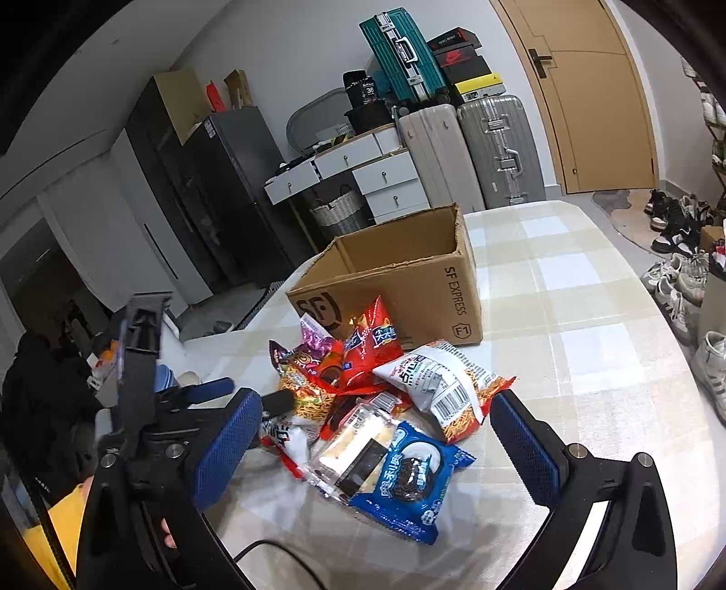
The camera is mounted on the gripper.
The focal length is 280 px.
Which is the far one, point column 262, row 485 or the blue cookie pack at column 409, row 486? Point column 262, row 485
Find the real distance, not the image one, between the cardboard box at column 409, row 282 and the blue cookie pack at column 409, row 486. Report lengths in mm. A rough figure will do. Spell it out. One hundred eighty-four millimetres
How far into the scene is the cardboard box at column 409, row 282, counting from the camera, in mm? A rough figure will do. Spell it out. Two hundred seventy millimetres
